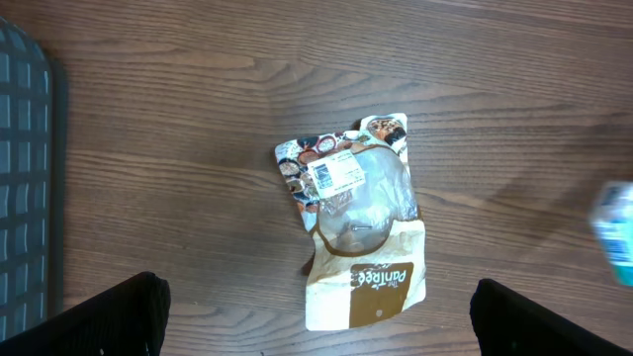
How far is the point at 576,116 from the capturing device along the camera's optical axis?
37.6cm

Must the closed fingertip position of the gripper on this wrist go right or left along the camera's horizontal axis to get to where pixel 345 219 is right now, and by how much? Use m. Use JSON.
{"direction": "right", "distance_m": 0.030}

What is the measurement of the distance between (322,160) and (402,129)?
4.01 inches

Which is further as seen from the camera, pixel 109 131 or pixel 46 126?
pixel 109 131

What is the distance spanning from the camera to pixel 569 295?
389mm

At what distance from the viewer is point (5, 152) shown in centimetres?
25.3

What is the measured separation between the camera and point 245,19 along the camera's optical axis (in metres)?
0.35

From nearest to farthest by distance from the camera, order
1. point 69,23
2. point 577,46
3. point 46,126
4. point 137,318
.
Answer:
point 137,318 → point 46,126 → point 69,23 → point 577,46

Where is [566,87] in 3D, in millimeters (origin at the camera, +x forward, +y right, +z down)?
(374, 291, -108)

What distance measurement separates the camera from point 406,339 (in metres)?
0.38

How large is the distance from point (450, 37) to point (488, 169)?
0.16m

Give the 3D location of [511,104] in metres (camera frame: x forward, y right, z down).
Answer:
(0.372, 0.226, -0.087)

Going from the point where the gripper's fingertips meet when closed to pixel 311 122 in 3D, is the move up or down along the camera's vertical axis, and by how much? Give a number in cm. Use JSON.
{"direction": "up", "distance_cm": 9.7}

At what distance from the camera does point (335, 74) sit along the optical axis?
36.0 cm

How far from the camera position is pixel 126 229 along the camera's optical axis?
36.0 centimetres

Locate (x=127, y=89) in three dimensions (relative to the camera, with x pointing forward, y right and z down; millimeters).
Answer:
(351, -210, -98)

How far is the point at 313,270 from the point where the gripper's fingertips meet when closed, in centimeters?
27.5

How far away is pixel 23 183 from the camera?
0.903ft

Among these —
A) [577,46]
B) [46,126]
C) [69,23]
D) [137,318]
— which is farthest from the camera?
[577,46]

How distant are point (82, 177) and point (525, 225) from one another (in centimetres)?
51.4

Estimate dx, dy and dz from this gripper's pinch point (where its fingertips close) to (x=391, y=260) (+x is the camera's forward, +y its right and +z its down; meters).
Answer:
(0.235, 0.076, 0.050)

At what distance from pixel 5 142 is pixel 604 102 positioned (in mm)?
604

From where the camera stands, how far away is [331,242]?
36.2 centimetres

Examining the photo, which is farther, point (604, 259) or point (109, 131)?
point (604, 259)

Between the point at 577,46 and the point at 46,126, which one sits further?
the point at 577,46

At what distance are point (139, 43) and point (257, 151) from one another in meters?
0.17

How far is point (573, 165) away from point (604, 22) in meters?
0.17
